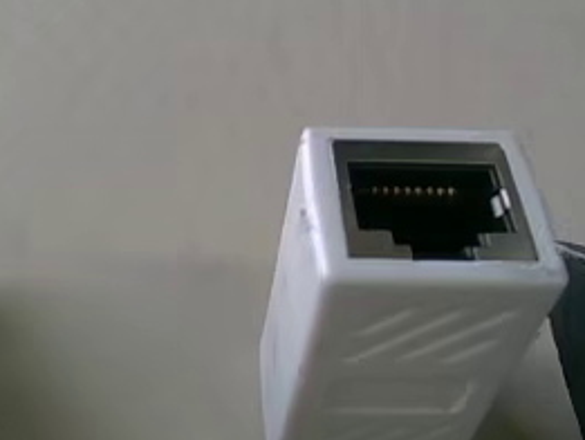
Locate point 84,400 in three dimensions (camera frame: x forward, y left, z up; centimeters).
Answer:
(9.5, 2.3, -2.0)

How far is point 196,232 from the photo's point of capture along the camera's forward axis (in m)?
0.112

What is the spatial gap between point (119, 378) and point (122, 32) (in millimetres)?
60

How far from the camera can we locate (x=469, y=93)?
135 millimetres

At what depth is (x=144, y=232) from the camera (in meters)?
0.111

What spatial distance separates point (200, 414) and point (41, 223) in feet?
0.108

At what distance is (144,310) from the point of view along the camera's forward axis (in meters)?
0.104

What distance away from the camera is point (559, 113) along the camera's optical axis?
13.5 centimetres

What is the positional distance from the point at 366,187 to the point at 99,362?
38 millimetres

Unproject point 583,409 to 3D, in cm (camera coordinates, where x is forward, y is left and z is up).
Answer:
(9.5, -3.0, -2.0)

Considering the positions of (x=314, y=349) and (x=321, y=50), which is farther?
(x=321, y=50)

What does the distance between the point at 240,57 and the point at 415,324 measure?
6.7cm

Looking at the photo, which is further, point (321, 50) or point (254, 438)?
point (321, 50)

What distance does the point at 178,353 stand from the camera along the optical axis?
0.332 feet

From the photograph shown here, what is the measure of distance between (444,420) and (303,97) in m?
0.057

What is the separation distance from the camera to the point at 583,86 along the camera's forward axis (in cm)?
13.9

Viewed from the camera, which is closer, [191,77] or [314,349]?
[314,349]

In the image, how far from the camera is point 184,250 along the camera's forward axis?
11.0cm

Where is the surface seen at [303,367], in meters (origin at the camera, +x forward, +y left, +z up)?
(0.082, -0.001, -0.014)

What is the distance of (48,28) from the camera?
133 millimetres

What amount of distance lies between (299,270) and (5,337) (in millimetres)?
39
